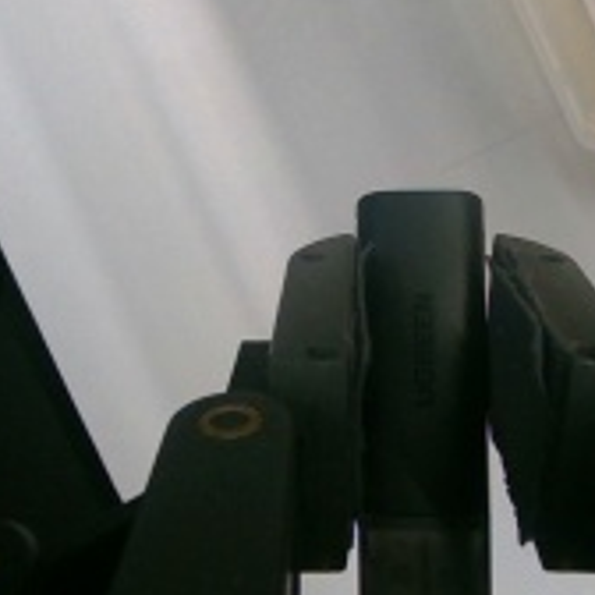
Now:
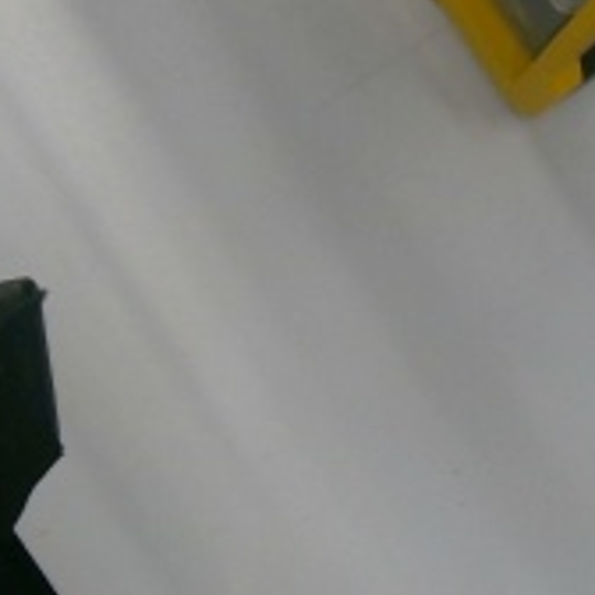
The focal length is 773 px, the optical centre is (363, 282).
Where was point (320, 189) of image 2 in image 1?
hidden
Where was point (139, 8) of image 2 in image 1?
[294, 59]
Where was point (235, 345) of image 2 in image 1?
hidden
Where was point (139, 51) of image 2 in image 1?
[290, 98]
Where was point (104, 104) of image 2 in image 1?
[252, 144]
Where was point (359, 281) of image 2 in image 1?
hidden
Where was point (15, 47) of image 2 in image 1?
[181, 83]
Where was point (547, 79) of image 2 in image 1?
out of view
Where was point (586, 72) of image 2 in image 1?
out of view
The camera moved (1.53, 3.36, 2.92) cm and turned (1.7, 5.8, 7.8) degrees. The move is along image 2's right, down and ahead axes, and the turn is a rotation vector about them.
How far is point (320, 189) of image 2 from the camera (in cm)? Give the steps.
In image 1: hidden, so can't triangulate
Estimated depth ≈ 35.2 cm
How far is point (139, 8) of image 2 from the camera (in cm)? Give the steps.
In image 1: (294, 59)
Lens distortion: small
Without the rotation = (294, 59) rotated by (-1.7, -5.8, -7.8) degrees = (187, 97)
Parallax in y = 97 − 8 = 89 px
Pixels from centre = 97 − 282 = -185 px
Depth = (focal length × move down − pixels from centre × move ahead) / parallax = (773 × 3.36 − (-185) × 2.92) / 89 = (2597.28 − (-540.2)) / 89 = 3137.48 / 89 = 35.3 cm
